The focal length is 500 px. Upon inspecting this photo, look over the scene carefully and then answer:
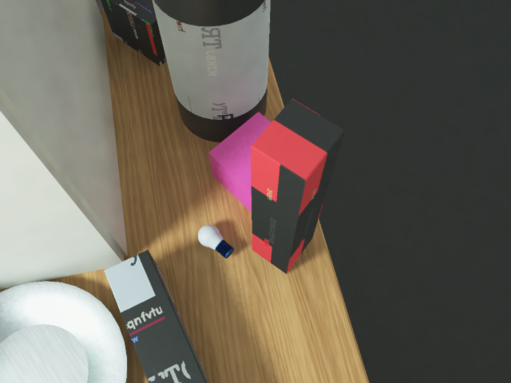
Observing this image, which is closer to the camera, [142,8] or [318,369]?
[318,369]

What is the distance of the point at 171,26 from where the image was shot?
357 mm

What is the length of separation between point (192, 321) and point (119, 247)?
0.281 ft

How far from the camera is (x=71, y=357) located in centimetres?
39.6

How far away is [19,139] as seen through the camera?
0.242 metres

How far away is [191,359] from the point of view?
356mm

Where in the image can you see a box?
[291, 181]

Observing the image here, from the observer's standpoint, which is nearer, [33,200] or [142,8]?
[33,200]

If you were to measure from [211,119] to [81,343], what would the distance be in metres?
0.217

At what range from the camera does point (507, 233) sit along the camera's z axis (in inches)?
43.71

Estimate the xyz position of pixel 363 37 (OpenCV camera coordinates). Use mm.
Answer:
(291, -413, 1347)

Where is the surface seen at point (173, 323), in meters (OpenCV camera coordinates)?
(-0.060, 0.097, 0.367)

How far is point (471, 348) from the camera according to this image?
1.006 m

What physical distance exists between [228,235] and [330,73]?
0.946 meters

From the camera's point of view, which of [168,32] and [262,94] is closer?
[168,32]

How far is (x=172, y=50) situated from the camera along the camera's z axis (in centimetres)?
38.5

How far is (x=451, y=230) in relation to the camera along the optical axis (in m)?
1.113

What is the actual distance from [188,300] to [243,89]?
0.182m
